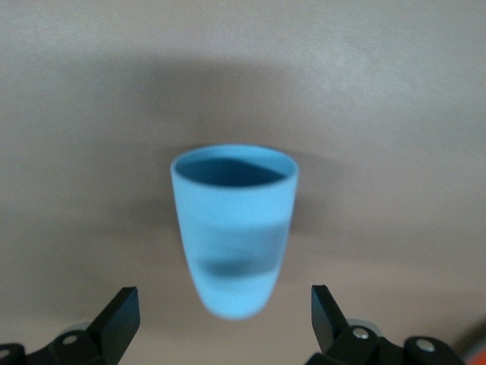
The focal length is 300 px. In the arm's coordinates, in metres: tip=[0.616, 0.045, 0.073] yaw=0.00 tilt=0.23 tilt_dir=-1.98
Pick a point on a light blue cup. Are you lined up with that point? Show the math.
Light blue cup: at (241, 251)
Going straight down, the gripper lands at: (228, 278)
Offset right in the picture: about 0.008 m
Offset up in the picture: about 0.019 m
Picture right, in the arm's axes = (cos(yaw), sin(yaw)) = (cos(0.00), sin(0.00)) = (1.000, 0.000)
Picture up, in the arm's axes = (-sin(yaw), cos(yaw)) = (0.000, 1.000)
Move = offset right * picture right + offset up * picture up = 0.008 * (1.000, 0.000) + 0.019 * (0.000, 1.000) = (0.008, 0.019) m
Target = tip + move = (0.616, 0.045) + (0.008, 0.019) = (0.624, 0.064) m
Length of the move = sqrt(0.008^2 + 0.019^2) = 0.021 m
Lined up (within 0.02 m)? 0.021 >= 0.02, so no
